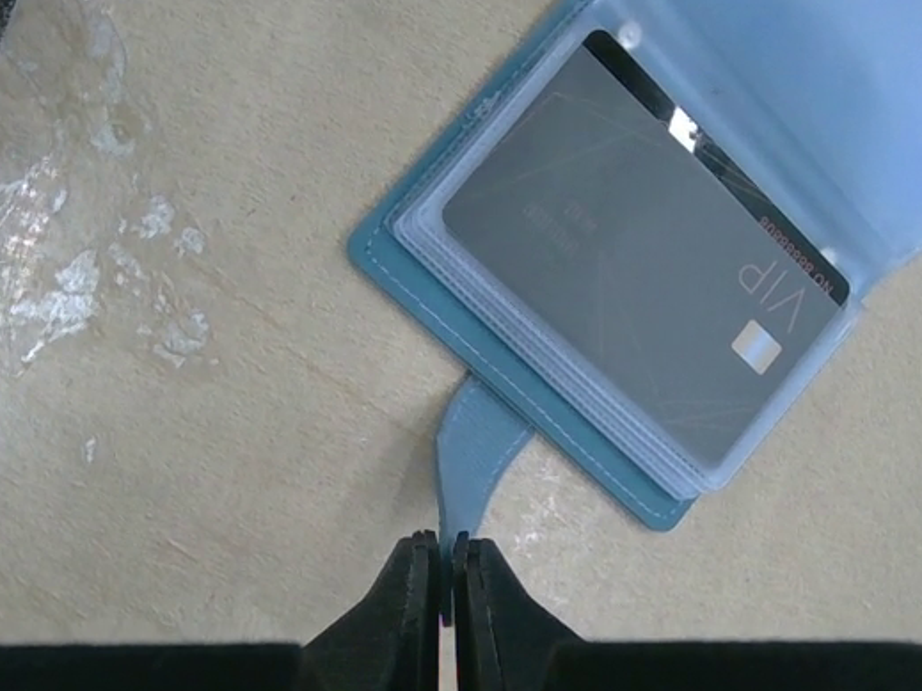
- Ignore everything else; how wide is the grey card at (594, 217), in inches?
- 1.9 inches
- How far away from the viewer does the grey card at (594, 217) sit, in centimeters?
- 16.7 centimeters
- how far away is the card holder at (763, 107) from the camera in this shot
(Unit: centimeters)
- 16.1 centimeters
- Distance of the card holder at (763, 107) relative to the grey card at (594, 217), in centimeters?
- 4.1 centimeters
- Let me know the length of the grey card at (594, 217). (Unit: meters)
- 0.084 meters
